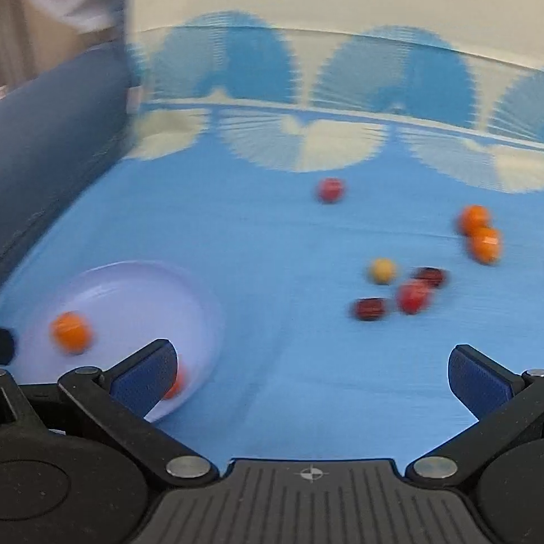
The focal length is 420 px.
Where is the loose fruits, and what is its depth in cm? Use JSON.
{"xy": [409, 295], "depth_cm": 38.1}
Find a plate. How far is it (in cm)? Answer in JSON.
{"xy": [132, 298], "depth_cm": 38.8}
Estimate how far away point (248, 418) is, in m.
0.301
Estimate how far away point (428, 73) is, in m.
0.611
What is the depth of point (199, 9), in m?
0.599
